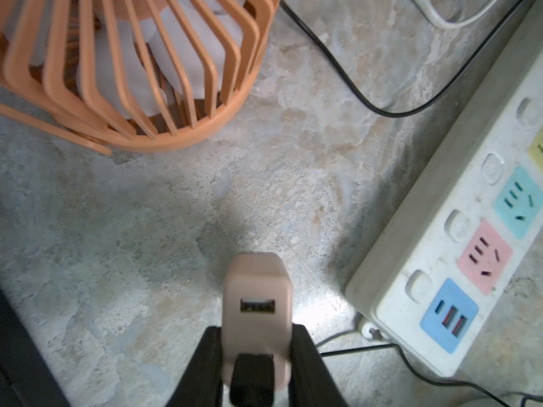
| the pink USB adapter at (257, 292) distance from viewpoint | 7.8 cm |
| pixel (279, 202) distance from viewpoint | 14.1 cm |
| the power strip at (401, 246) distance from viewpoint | 13.9 cm |
